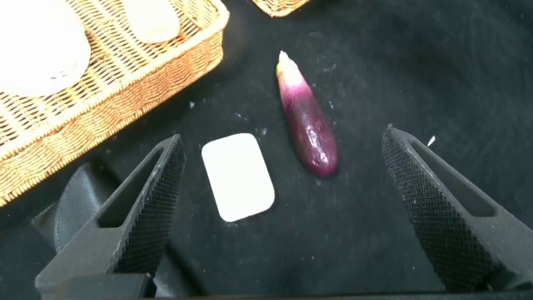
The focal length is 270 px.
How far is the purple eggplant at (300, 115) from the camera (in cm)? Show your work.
Actual size ≈ 3.8 cm
Opposite edges: (288, 120), (319, 108)
Apparent size = sqrt((319 - 288)^2 + (120 - 108)^2) = 33 px
Depth = focal length * actual size / apparent size = 270 * 3.8 / 33 = 31.1 cm
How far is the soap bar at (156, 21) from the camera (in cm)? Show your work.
Actual size ≈ 5.5 cm
Opposite edges: (129, 21), (179, 21)
Apparent size = 179 - 129 = 50 px
Depth = focal length * actual size / apparent size = 270 * 5.5 / 50 = 29.7 cm
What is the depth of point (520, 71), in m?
0.45
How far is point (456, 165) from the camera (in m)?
0.36
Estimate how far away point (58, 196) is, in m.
0.25
